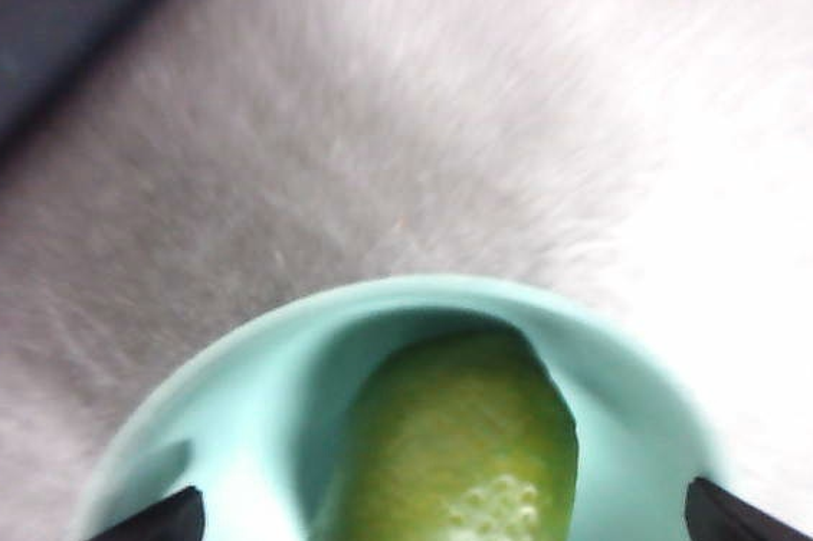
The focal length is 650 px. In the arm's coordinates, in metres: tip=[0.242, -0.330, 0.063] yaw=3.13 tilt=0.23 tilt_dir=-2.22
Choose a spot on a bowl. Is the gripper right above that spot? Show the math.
Bowl: pixel (241, 425)
Where the gripper would land: (453, 499)
Gap right in the picture ~ -0.046 m
Gap up in the picture ~ 0.004 m
Picture right, in the arm's axes = (cos(yaw), sin(yaw)) = (cos(3.13), sin(3.13)) = (-1.000, 0.012)
Picture up, in the arm's axes = (-sin(yaw), cos(yaw)) = (-0.012, -1.000)
Move = gap right * picture right + gap up * picture up = -0.046 * (-1.000, 0.012) + 0.004 * (-0.012, -1.000) = (0.046, -0.005) m
Target = tip + move = (0.242, -0.330) + (0.046, -0.005) = (0.288, -0.335) m
Length of the move = sqrt(0.046**2 + (-0.005)**2) = 0.046 m
Lined up (within 0.02 m)? 0.046 >= 0.02, so no
